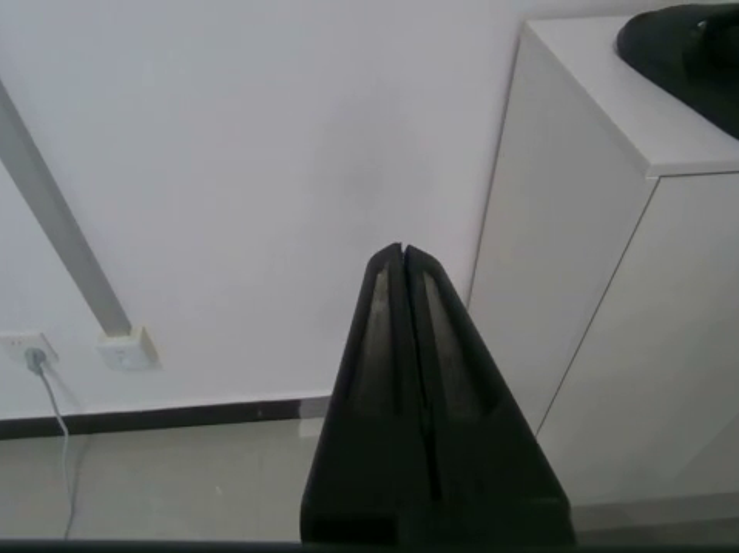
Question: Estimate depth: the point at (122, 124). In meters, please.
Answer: 0.572 meters.

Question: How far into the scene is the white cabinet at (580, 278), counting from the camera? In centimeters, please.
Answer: 43.6 centimeters.

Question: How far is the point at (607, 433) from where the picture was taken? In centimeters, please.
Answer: 60.0 centimeters.

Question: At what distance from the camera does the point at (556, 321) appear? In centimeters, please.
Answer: 49.4 centimeters.

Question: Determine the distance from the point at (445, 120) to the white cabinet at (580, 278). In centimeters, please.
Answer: 26.2 centimeters.

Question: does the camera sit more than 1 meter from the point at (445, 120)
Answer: No.

